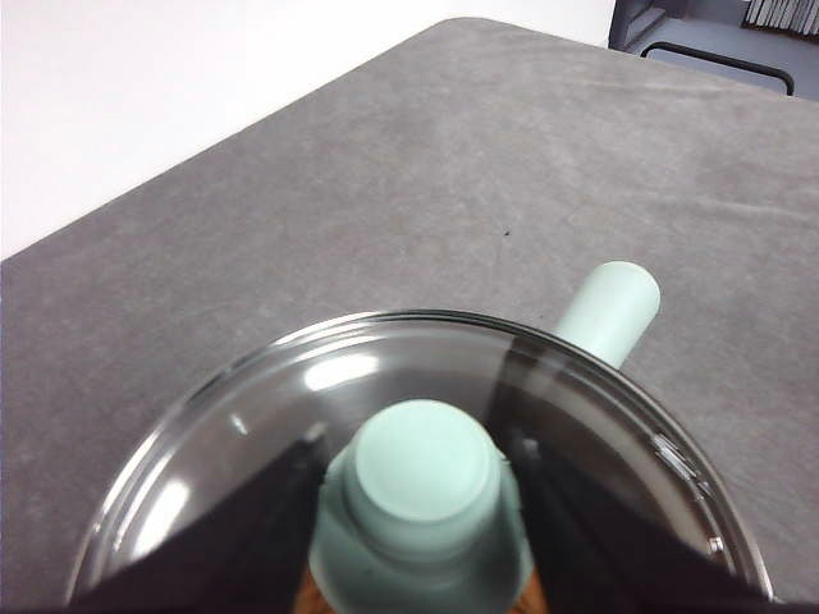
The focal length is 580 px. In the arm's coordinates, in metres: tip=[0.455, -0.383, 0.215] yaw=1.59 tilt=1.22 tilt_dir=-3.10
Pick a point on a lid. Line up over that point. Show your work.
Lid: at (342, 370)
Where the gripper would land: (423, 447)
Gap right in the image ≈ -0.028 m
Gap up in the image ≈ 0.057 m
Image right, in the arm's axes = (cos(yaw), sin(yaw)) = (cos(1.59), sin(1.59)) = (-0.019, 1.000)
Image up, in the arm's axes = (-sin(yaw), cos(yaw)) = (-1.000, -0.019)
Move = gap right × image right + gap up × image up = -0.028 × (-0.019, 1.000) + 0.057 × (-1.000, -0.019) = (-0.056, -0.029) m
Target = tip + move = (0.455, -0.383) + (-0.056, -0.029) = (0.399, -0.412) m
Length of the move = √((-0.056)² + (-0.029)²) = 0.063 m
Already lined up (within 0.02 m)? 0.063 ≥ 0.02, so no
